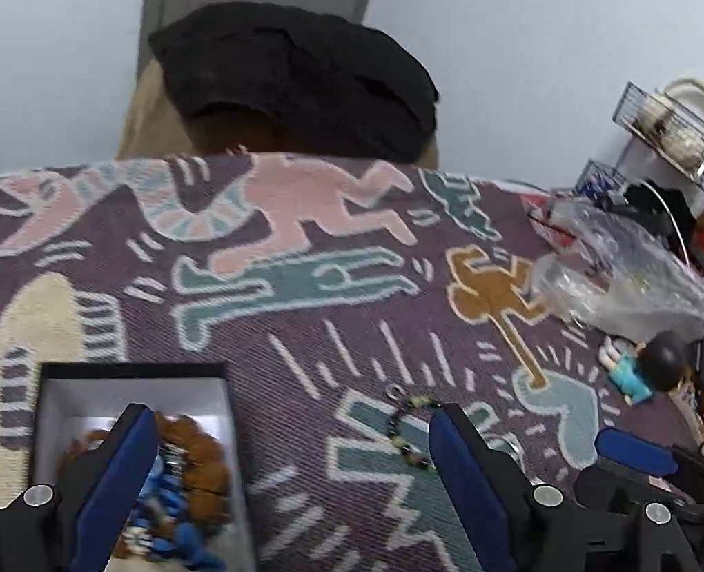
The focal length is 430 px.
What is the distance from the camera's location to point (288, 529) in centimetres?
21.4

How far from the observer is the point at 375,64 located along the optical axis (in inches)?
24.99

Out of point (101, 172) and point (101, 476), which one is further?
point (101, 172)

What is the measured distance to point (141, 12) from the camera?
45.08 inches

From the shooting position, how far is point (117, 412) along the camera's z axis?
21.7 cm

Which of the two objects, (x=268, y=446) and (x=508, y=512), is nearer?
(x=508, y=512)

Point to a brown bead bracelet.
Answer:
[205,457]

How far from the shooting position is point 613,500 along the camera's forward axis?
0.442 ft

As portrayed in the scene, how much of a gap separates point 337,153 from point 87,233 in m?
0.418

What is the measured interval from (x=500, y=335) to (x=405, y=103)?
429 millimetres

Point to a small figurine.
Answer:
(647, 367)

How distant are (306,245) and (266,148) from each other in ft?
1.008

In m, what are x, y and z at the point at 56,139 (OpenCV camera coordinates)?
(-1.131, -0.594, 1.298)

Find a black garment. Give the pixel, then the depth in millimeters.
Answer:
(295, 84), 608 millimeters

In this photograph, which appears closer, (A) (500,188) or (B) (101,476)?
(B) (101,476)

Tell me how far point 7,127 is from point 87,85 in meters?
0.366

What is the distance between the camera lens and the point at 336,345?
327 millimetres

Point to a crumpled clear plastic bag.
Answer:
(619, 284)

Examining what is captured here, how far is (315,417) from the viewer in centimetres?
27.6

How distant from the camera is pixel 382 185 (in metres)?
0.502

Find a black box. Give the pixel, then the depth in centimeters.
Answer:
[136,370], 19.9 centimeters

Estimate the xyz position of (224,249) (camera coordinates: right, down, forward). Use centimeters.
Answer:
(-11.4, -3.3, 36.8)
